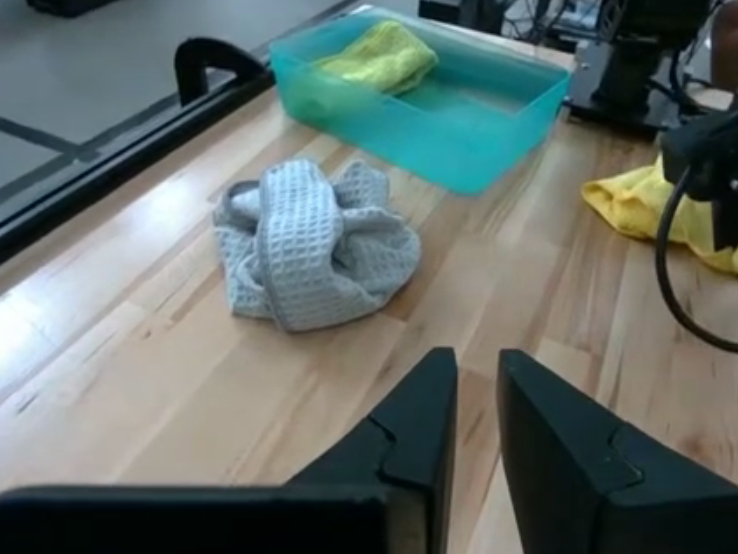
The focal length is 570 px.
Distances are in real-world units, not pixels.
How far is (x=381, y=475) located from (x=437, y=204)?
0.45 meters

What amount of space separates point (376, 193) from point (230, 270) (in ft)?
0.39

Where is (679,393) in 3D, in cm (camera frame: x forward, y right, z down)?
(35.3, 20.5, 7.7)

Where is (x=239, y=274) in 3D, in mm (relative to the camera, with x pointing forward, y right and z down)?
(390, -85, -2)

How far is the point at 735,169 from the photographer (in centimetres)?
32.5

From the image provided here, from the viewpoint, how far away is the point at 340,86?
20.74 inches

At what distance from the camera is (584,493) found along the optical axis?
5.8 centimetres

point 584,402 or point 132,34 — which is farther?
point 132,34

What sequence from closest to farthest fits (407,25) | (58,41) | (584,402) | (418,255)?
(584,402)
(418,255)
(407,25)
(58,41)

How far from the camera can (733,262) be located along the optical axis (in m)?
0.43

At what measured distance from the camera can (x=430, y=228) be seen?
1.558 ft

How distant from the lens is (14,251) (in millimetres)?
439

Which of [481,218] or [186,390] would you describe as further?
[481,218]

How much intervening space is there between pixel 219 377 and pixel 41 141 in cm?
227.4

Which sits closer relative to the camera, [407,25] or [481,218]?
[481,218]

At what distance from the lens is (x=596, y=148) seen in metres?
0.59

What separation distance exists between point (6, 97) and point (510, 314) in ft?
8.96

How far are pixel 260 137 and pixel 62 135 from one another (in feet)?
6.69

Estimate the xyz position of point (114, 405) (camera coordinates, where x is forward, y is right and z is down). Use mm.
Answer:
(345, -145, 74)

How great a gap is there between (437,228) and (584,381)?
0.589ft

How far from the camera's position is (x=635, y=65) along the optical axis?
586mm

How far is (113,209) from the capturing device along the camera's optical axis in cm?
48.4

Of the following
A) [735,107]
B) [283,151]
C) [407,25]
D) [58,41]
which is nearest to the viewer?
[735,107]
